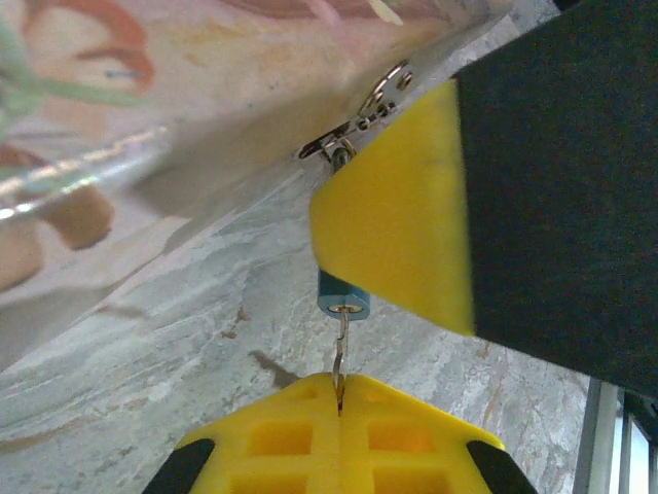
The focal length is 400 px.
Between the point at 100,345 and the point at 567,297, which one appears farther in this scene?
the point at 100,345

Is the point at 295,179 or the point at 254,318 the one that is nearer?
the point at 254,318

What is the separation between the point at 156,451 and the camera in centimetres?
10.1

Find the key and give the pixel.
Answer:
(340, 355)

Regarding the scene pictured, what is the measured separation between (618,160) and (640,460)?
0.989 ft

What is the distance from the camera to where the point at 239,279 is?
135 mm

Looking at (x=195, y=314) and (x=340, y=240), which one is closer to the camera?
(x=340, y=240)

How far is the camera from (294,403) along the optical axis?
7.6 centimetres

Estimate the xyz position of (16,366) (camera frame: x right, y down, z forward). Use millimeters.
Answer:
(-73, 27, 92)

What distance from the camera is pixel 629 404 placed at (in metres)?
0.27

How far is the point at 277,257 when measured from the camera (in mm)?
147

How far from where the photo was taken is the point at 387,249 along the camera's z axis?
0.06 meters

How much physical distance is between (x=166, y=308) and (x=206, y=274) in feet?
0.06

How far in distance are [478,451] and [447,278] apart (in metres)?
0.03

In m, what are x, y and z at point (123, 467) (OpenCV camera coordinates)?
(-0.051, 0.053, 0.096)

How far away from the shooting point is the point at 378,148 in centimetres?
6.2

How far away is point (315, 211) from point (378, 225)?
0.02m

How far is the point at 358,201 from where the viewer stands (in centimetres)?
6.7
